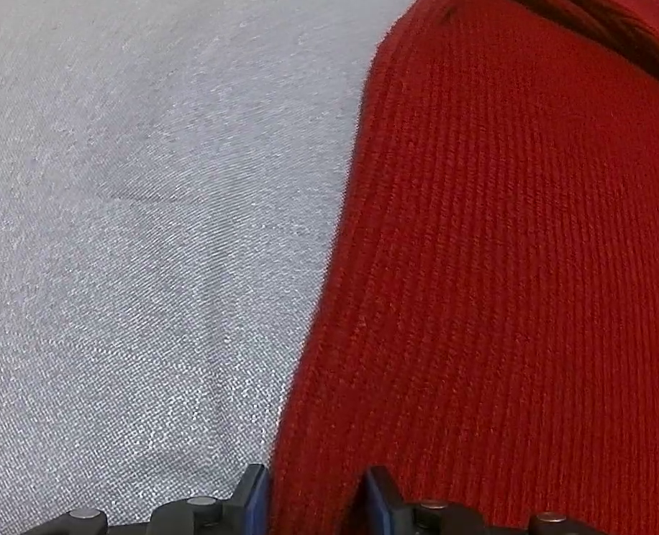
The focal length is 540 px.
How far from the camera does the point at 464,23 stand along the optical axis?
27.0cm

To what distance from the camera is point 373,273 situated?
18.4 centimetres

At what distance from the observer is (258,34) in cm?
25.3

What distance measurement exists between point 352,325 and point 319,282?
3.0cm

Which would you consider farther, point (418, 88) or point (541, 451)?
point (418, 88)

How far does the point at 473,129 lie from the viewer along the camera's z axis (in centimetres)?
22.9

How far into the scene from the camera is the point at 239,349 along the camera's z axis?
0.180 metres

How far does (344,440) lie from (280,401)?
0.030 meters

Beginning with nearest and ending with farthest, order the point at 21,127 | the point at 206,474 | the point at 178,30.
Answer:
1. the point at 206,474
2. the point at 21,127
3. the point at 178,30

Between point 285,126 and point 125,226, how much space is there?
81 millimetres

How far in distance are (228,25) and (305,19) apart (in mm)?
41

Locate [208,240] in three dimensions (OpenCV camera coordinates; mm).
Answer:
(-45, -11, 196)

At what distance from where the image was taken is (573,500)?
0.158 metres

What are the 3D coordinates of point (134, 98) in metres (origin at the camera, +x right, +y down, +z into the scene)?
(-0.085, -0.077, 0.220)

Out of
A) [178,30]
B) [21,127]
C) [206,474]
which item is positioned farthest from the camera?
[178,30]

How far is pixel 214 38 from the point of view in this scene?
24.7 centimetres

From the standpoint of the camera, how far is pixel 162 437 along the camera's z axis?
16.1cm

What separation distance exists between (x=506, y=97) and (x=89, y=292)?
0.676 feet

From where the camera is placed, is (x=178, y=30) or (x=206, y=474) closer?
(x=206, y=474)

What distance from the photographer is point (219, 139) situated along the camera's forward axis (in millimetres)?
218

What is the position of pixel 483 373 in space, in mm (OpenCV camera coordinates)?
(52, 35, 174)

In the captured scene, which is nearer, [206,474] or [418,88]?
[206,474]

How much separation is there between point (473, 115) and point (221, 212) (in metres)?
0.121
